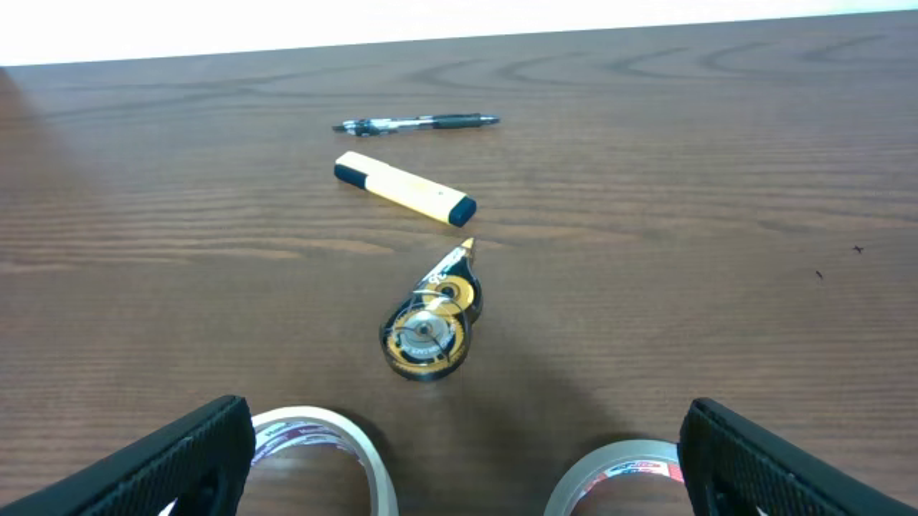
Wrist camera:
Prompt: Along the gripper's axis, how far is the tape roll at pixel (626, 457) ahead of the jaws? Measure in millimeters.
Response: 72 mm forward.

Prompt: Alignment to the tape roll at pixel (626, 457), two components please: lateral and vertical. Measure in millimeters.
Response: Move the gripper 72 mm right and 95 mm down.

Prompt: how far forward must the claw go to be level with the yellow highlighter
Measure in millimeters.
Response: The yellow highlighter: 231 mm.

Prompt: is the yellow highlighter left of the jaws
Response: yes

